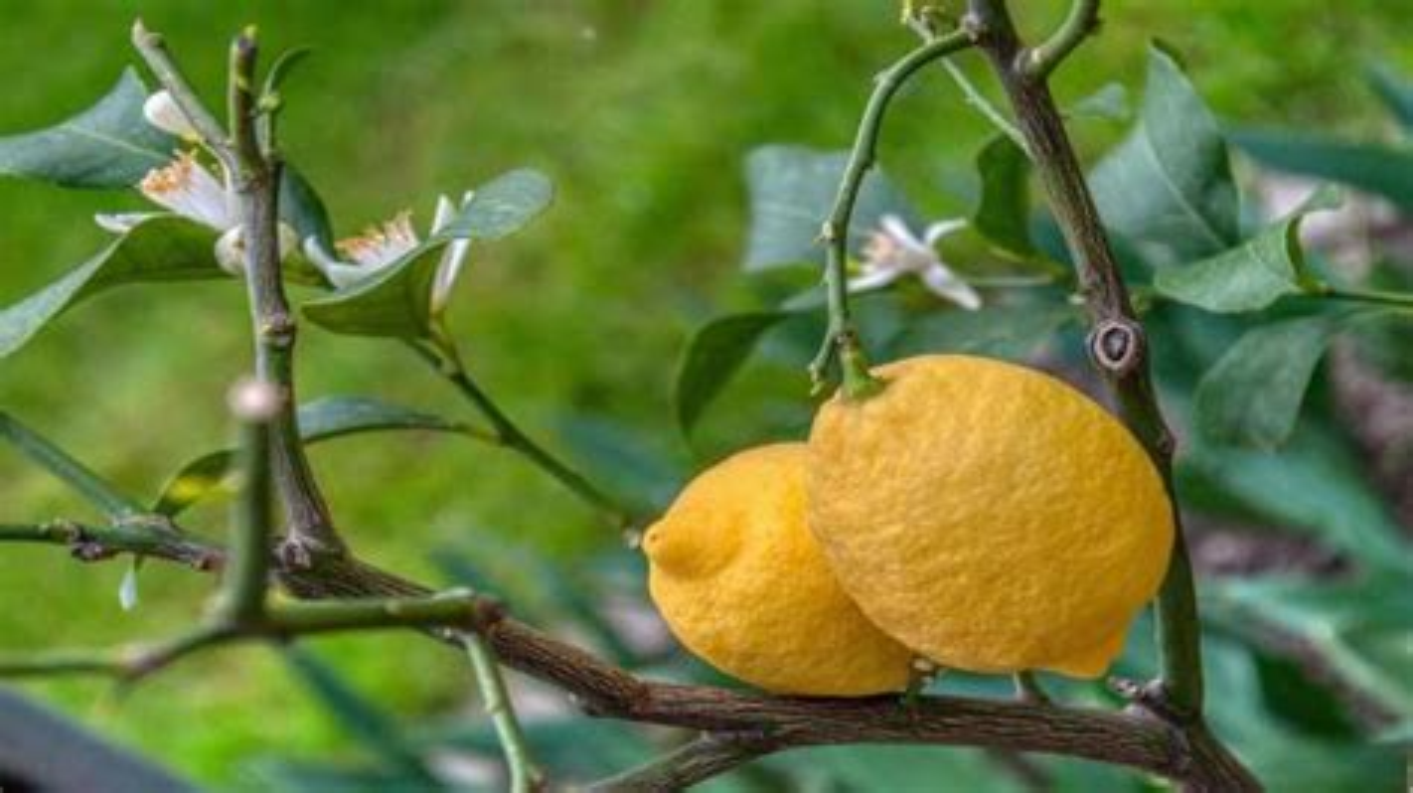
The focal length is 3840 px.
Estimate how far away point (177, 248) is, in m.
0.930
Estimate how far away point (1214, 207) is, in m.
1.070
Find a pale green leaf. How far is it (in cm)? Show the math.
Position in the image: (418, 266)
Edges: (335, 332), (544, 177)
Size in pixels = √((544 − 335)² + (332 − 177)²) = 260 px
True size ≈ 6.2 cm
Distance from the camera = focal length × true size / size in pixels = 3840 × 6.2 / 260 = 91.6 cm
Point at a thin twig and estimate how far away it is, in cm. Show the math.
Position in the image: (845, 216)
Edges: (818, 386), (910, 52)
Size in pixels = √((910 − 818)² + (386 − 52)²) = 346 px
True size ≈ 7.7 cm
Distance from the camera = focal length × true size / size in pixels = 3840 × 7.7 / 346 = 85.5 cm
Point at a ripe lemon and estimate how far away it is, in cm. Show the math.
Position in the image: (988, 517)
Edges: (812, 430), (1152, 594)
Size in pixels = √((1152 − 812)² + (594 − 430)²) = 377 px
True size ≈ 8.1 cm
Distance from the camera = focal length × true size / size in pixels = 3840 × 8.1 / 377 = 82.5 cm
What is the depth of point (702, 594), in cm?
87.7
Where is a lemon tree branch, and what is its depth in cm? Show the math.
Position in the image: (260, 269)
Edges: (236, 37), (314, 555)
Size in pixels = √((314 − 236)² + (555 − 37)²) = 524 px
True size ≈ 11.6 cm
Distance from the camera = focal length × true size / size in pixels = 3840 × 11.6 / 524 = 85.0 cm
